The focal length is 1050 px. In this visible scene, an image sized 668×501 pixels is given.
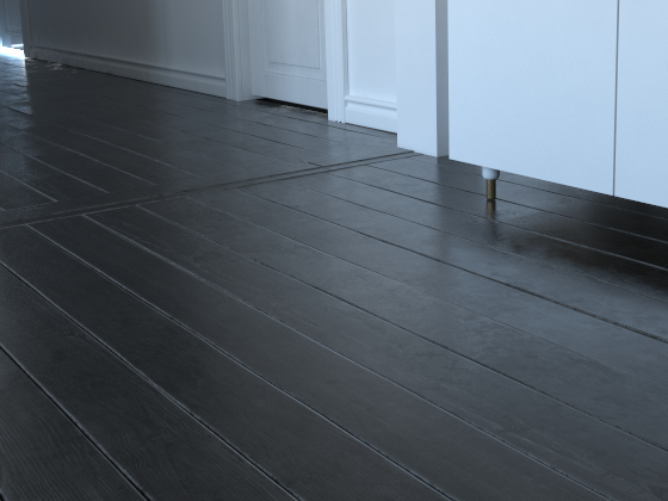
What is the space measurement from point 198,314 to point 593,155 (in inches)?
42.2

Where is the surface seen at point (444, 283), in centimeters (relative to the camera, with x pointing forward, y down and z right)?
(238, 7, 24)

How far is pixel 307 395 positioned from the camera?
1821 millimetres

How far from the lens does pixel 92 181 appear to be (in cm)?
349

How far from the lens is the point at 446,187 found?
3257 mm

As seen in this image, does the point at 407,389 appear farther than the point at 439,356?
No

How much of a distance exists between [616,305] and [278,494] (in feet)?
3.25

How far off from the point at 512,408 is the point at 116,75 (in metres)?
5.10

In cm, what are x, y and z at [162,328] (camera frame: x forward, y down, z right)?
(214, 16, -35)

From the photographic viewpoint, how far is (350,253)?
2.62m

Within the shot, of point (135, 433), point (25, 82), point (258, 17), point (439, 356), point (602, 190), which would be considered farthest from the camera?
point (25, 82)

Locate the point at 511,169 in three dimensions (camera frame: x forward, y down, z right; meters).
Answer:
(2.88, -0.22, 0.47)

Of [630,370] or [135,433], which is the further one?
[630,370]

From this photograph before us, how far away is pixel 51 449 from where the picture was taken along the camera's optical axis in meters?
1.64

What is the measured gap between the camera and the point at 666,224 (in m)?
2.79

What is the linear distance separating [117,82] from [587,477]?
4976 millimetres

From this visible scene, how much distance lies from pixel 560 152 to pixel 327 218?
65 centimetres

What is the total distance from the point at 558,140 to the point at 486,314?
0.71 meters

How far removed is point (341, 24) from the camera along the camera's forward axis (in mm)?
4313

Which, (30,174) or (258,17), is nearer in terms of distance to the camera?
(30,174)

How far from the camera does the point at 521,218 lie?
9.46ft

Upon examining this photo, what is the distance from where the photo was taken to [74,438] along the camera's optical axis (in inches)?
65.9

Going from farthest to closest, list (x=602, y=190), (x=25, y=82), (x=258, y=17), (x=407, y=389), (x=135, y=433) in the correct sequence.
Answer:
(x=25, y=82) → (x=258, y=17) → (x=602, y=190) → (x=407, y=389) → (x=135, y=433)
